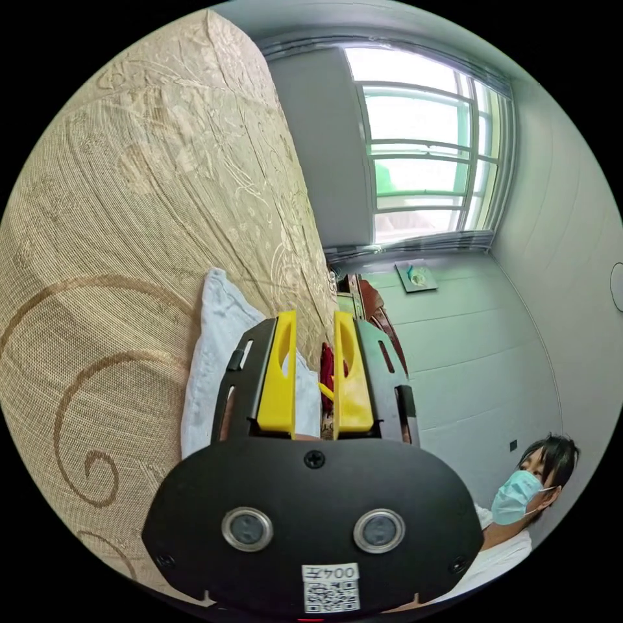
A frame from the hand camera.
Depth estimate for point 247,386, please.

About 0.07 m

distance from camera to point 425,326?

About 1.70 m

Point 436,368 vs point 455,258: is the first one farther from the camera?

No

